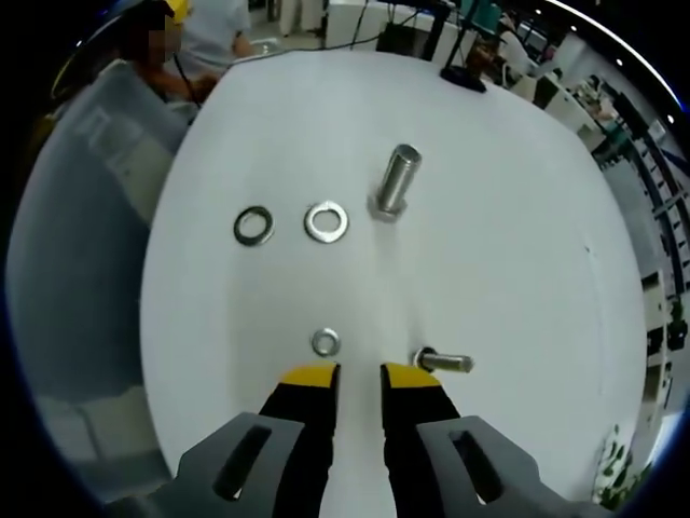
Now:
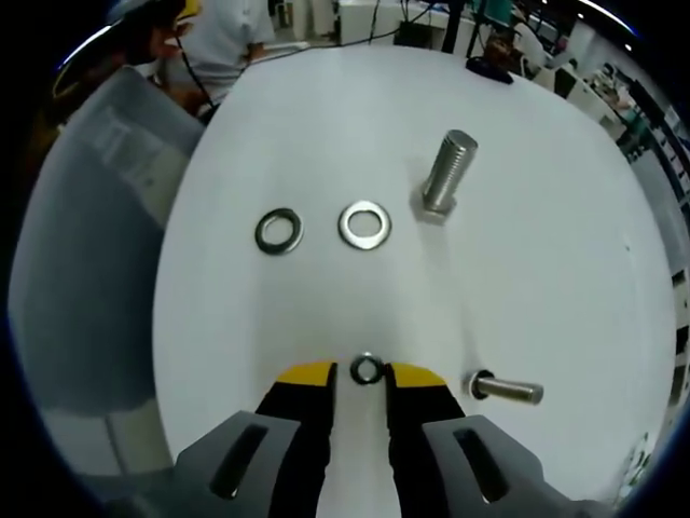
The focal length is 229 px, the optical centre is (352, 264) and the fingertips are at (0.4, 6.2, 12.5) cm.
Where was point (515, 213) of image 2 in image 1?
[466, 213]
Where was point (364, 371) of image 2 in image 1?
[322, 345]
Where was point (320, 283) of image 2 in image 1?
[288, 271]
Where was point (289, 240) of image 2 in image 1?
[262, 233]
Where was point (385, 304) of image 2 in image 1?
[342, 290]
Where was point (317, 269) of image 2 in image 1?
[285, 259]
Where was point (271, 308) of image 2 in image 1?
[246, 292]
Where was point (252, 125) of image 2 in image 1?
[233, 127]
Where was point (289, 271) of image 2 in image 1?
[262, 261]
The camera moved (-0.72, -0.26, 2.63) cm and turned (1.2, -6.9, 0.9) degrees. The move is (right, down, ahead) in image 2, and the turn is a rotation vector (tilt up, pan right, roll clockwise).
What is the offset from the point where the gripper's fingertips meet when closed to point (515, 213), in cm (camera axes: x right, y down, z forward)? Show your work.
In image 1: (466, 213)
Lens distortion: too large to triangulate
Estimated depth ≈ 15.5 cm
Right of the camera ≈ 13.9 cm
Down from the camera ≈ -4.3 cm
Offset = (right, down, depth) - fingertips = (13.9, -4.3, 15.5) - (0.4, 6.2, 12.5) = (13.5, -10.5, 3.0) cm
Would closing now pinch that exact spot? no
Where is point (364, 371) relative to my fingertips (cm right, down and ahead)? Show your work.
In image 1: (322, 345)
Lens distortion: too large to triangulate
Estimated depth ≈ 12.0 cm
Right of the camera ≈ 0.7 cm
Down from the camera ≈ 6.1 cm
Offset = (right, down, depth) - fingertips = (0.7, 6.1, 12.0) - (0.4, 6.2, 12.5) = (0.3, -0.1, -0.5) cm
Would closing now pinch that exact spot? yes
